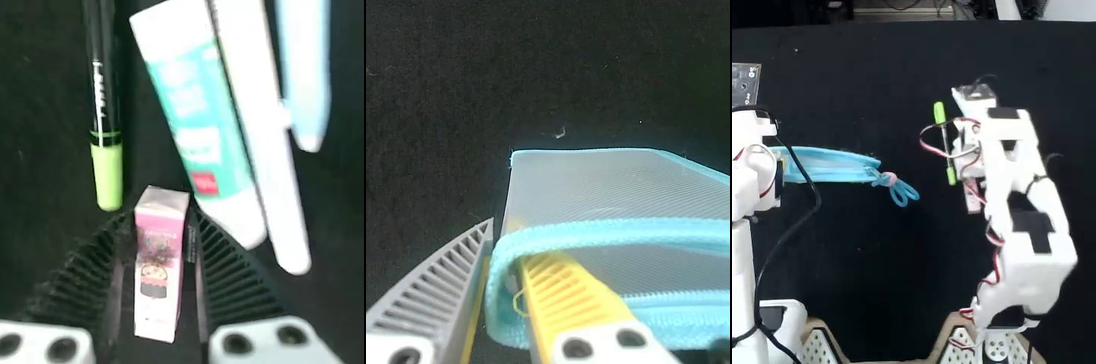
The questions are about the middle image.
The spot at pixel (708, 120) and the spot at pixel (547, 292) differ in depth, and the closer of them is the spot at pixel (547, 292).
In this image, the depth of the spot at pixel (385, 213) is roughly twenty-eight centimetres.
The actual distance between the spot at pixel (387, 252) and the spot at pixel (547, 292) is close to twenty-three centimetres.
